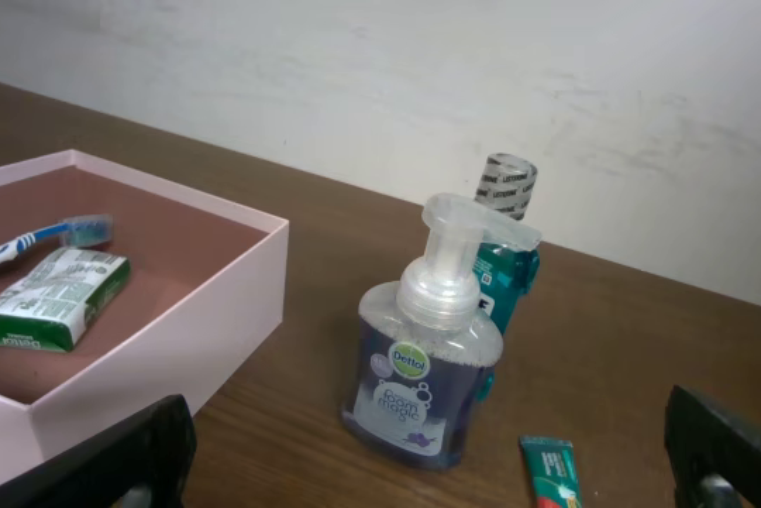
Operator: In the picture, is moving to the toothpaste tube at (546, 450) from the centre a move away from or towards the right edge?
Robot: Towards
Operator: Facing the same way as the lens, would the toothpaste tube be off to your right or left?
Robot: Right
